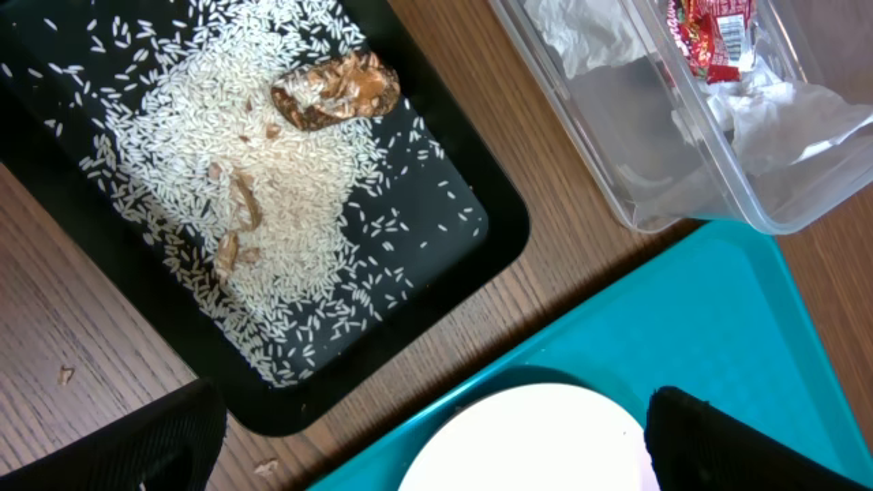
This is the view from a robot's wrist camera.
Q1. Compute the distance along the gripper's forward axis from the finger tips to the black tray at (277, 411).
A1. Approximately 106 millimetres

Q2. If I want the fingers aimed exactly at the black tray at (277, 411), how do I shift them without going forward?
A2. 88 millimetres to the left and 115 millimetres down

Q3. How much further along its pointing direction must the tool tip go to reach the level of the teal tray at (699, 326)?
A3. Approximately 190 millimetres

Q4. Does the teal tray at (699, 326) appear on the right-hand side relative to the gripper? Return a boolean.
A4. True

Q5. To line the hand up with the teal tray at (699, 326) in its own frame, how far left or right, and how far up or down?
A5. 189 millimetres to the right and 119 millimetres down

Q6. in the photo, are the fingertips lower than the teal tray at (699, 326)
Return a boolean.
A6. True

